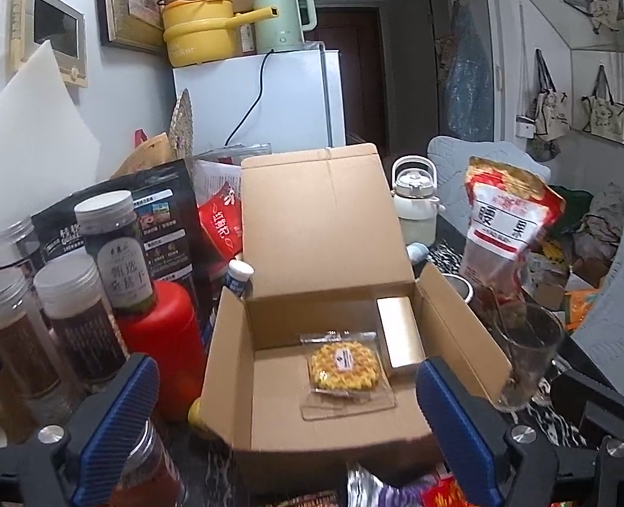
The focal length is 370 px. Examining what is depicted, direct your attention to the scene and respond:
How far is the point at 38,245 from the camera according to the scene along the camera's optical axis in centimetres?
28.2

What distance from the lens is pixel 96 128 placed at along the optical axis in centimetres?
63.5

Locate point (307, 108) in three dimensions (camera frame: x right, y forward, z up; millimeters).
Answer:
(-10, 1070, 440)

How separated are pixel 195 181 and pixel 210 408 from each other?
19.68 inches

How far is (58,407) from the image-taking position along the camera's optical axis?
10.12 inches

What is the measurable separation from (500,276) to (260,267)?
1.109ft

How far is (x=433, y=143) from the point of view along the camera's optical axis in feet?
3.250

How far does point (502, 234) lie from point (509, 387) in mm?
224

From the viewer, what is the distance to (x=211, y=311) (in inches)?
19.84

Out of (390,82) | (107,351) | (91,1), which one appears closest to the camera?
(107,351)

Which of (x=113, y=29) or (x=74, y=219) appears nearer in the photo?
(x=74, y=219)

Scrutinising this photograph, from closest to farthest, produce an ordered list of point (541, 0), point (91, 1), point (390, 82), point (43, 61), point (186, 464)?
point (186, 464)
point (43, 61)
point (91, 1)
point (541, 0)
point (390, 82)

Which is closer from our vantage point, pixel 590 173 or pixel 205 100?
pixel 205 100

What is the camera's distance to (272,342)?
504mm

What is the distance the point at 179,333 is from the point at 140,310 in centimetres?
5.0

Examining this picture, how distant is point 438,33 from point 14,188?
3.243 meters

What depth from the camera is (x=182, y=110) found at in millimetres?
705

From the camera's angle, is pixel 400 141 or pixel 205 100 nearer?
pixel 205 100

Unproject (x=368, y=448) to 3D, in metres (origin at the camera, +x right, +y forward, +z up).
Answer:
(0.049, 0.271, -0.159)

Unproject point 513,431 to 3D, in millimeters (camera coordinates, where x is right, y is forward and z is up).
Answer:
(49, 71, -42)

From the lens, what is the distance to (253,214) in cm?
53.8

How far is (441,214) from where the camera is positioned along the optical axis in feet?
3.193

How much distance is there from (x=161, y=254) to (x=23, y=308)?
21.9cm
